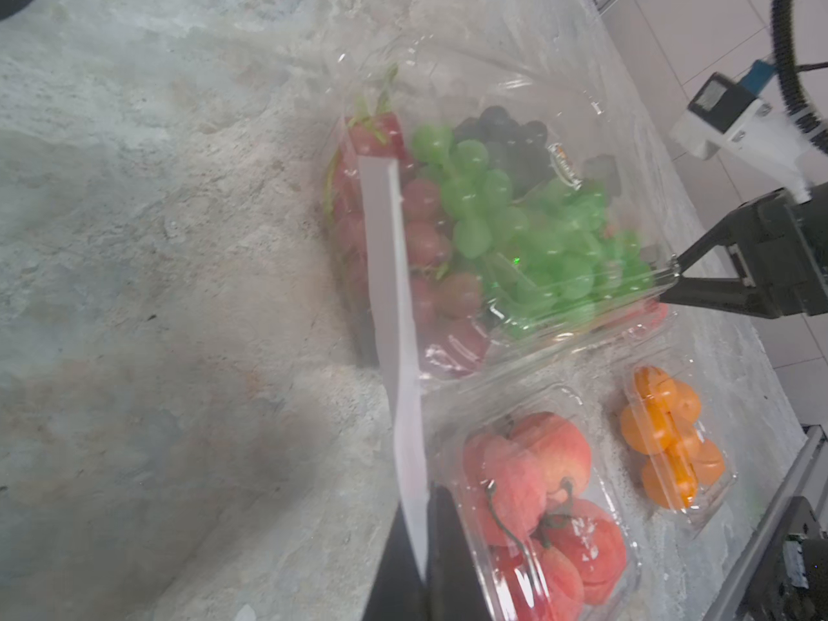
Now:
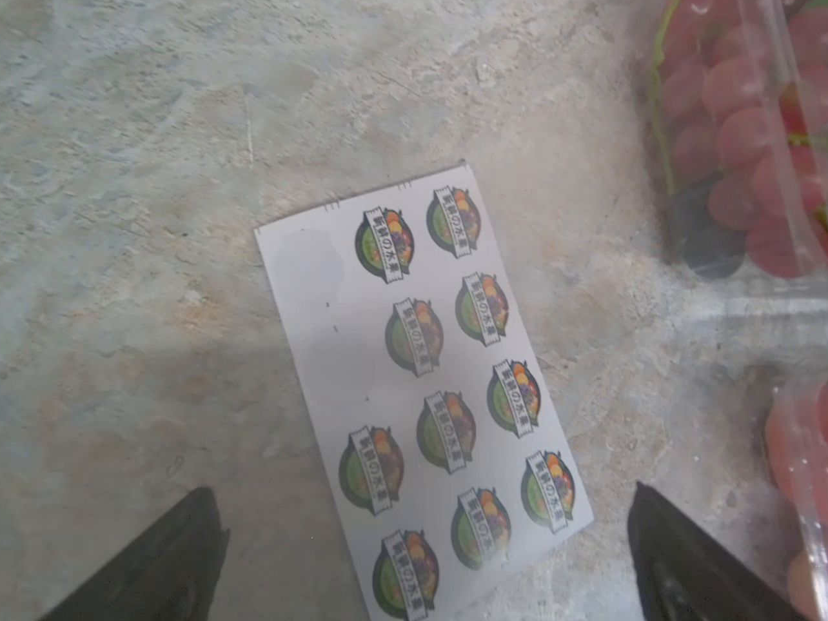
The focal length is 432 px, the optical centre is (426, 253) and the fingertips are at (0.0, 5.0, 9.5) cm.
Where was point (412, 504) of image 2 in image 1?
out of view
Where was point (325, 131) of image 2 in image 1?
out of view
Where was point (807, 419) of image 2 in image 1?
[458, 471]
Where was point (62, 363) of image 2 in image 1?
out of view
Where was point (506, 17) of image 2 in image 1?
[194, 177]
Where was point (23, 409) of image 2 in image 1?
out of view
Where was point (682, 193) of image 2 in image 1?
[360, 312]
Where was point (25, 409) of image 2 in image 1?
out of view
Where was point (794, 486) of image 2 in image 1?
[459, 527]
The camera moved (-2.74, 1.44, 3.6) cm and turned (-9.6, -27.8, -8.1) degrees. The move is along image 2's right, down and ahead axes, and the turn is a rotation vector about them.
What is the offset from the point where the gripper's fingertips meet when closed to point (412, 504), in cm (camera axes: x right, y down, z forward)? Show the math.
Same point in image 1: out of view, so can't triangulate
Estimated depth ≈ 12.6 cm
Right of the camera ≈ -0.4 cm
Down from the camera ≈ 6.8 cm
Offset = (right, down, depth) − fingertips = (-0.4, 6.8, 12.6) − (0.0, 5.0, 9.5) = (-0.4, 1.8, 3.1) cm
Between the fingers? no
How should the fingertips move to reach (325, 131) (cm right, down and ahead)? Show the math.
Same point in image 1: out of view, so can't triangulate
Estimated depth ≈ 14.2 cm
Right of the camera ≈ -3.3 cm
Down from the camera ≈ -3.8 cm
Offset = (right, down, depth) − fingertips = (-3.3, -3.8, 14.2) − (0.0, 5.0, 9.5) = (-3.3, -8.8, 4.7) cm
Between the fingers? no
